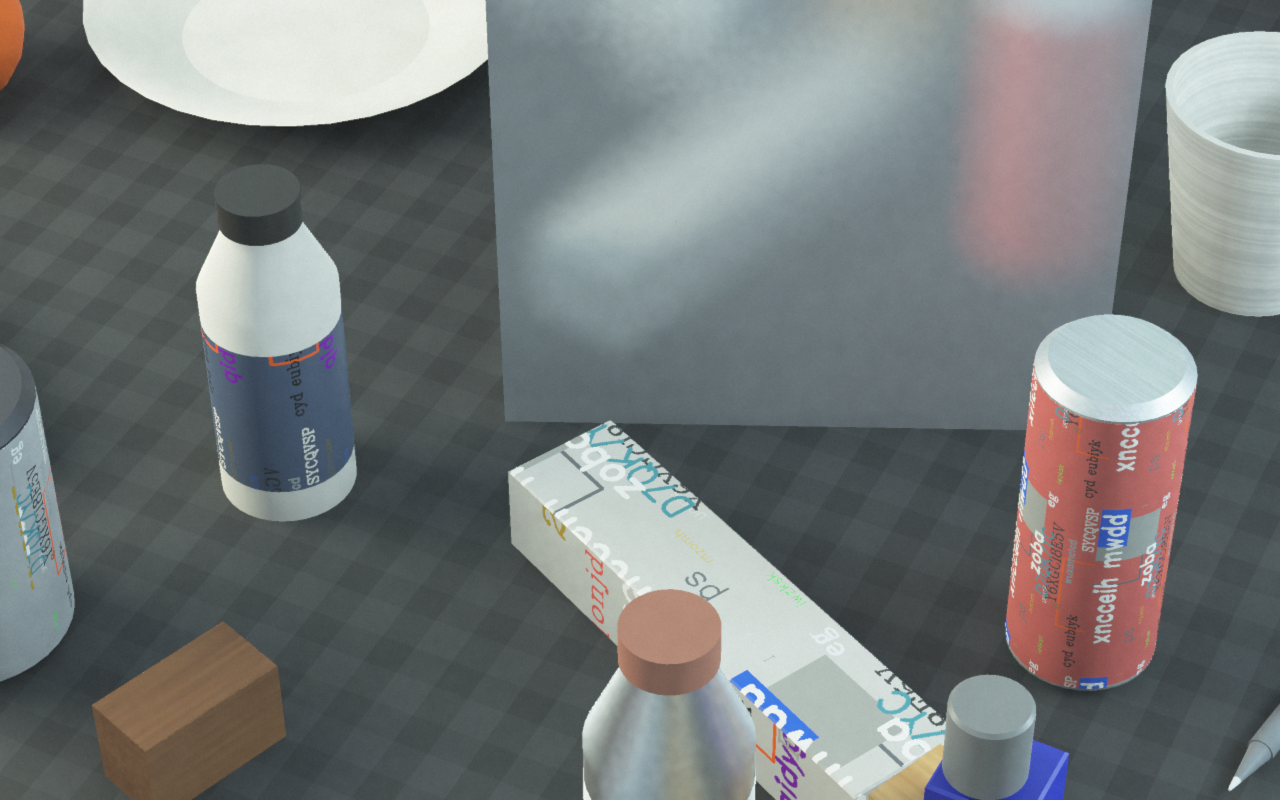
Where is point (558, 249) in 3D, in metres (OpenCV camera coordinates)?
(-0.030, -0.055, 1.102)

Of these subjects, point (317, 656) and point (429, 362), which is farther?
point (429, 362)

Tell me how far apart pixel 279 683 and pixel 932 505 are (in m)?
0.260

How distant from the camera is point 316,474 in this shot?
1108 millimetres

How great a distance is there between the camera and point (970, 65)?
104.2cm

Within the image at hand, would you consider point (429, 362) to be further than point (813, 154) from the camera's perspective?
Yes

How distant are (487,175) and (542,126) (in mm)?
213

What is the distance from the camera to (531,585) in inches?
43.02

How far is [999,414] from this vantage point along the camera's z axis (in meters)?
1.149

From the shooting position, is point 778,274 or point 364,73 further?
point 364,73

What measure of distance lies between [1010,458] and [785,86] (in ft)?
0.604

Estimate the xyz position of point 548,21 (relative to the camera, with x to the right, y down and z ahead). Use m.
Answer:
(-0.032, -0.131, 1.036)

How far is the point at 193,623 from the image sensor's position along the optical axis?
107.9cm

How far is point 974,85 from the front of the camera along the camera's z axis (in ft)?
3.438

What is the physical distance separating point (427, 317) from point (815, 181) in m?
0.201

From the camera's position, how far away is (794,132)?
3.490 feet

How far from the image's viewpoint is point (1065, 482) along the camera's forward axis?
3.242 ft
